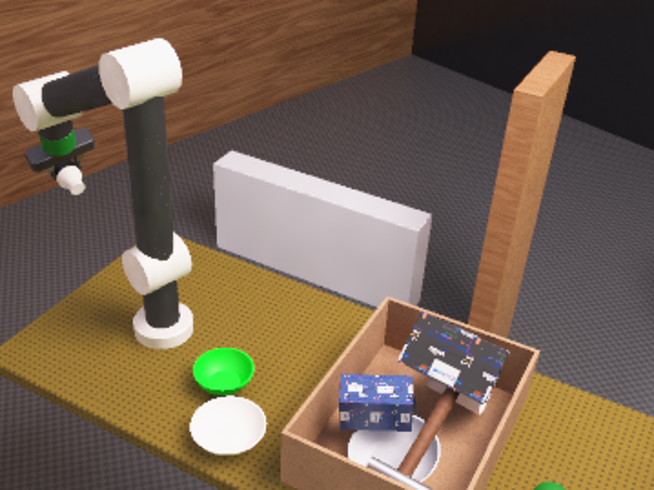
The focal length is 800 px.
1. distance from the box at <376, 403> to the hammer at <418, 447>? [m] Tell me briefly.
About 0.10 m.
2. Which is nearer to the camera, would you say: the spot at pixel <379, 341> or the hammer at <418, 447>? Tell me briefly.
The closer one is the hammer at <418, 447>.
3. How far apart are the spot at pixel <449, 334> and the spot at pixel <432, 419> in real space, point to point? [m] Tell me briefly.
Roughly 0.15 m.
4. How far away from the viewer does the box at <376, 403> sit? [m] Tell me briefly.
Maybe 1.30 m.
5. The spot at pixel <449, 334> is how far from the camera? [m] Tell me briefly.
Around 1.37 m.
